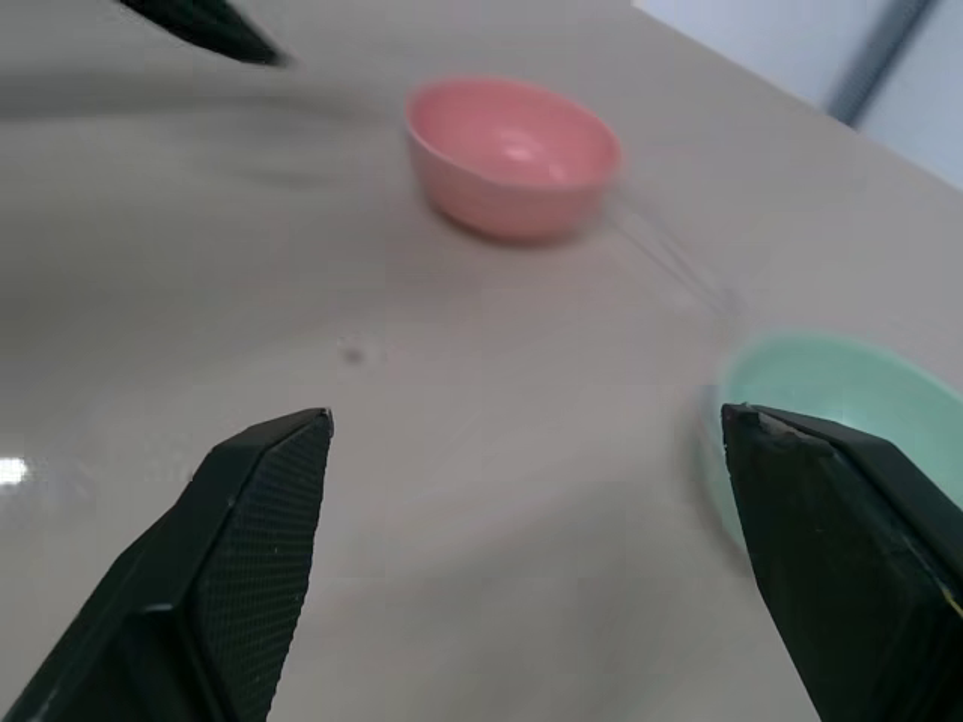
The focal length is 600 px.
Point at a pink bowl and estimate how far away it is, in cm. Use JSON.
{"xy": [513, 158], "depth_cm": 39.3}
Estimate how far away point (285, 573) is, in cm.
7.8
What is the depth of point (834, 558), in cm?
6.9
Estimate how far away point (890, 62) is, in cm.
83.5
